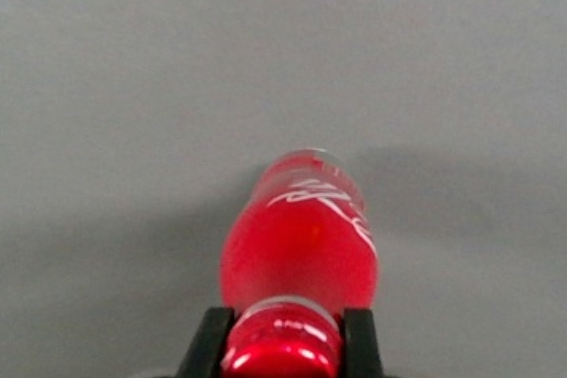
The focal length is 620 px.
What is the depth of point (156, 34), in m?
0.351
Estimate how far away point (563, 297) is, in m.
0.373
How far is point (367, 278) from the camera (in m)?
0.177
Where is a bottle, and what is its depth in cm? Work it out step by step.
Location: (300, 251)
Edges: (224, 302), (368, 304)
Size in the image = sqrt((368 - 224)**2 + (304 - 302)**2) = 144 px
Real size ~ 4.0 cm
Distance = focal length * real size / size in the image = 620 * 4.0 / 144 = 17.2 cm
